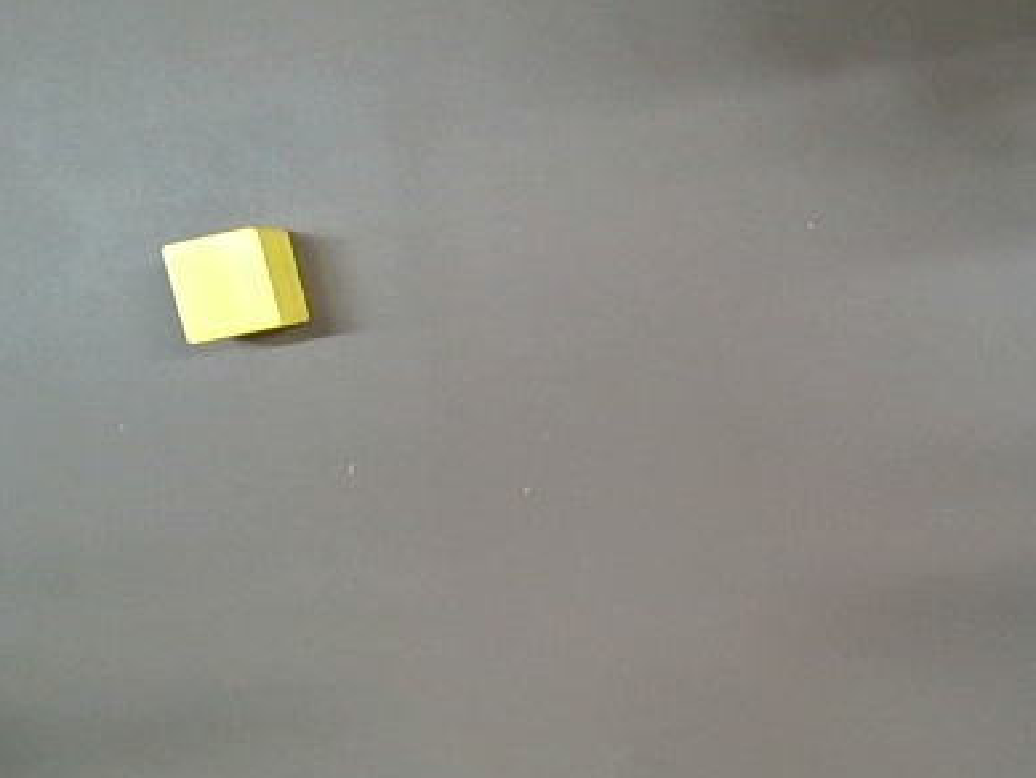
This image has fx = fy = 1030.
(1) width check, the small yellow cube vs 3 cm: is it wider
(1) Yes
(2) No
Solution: 1
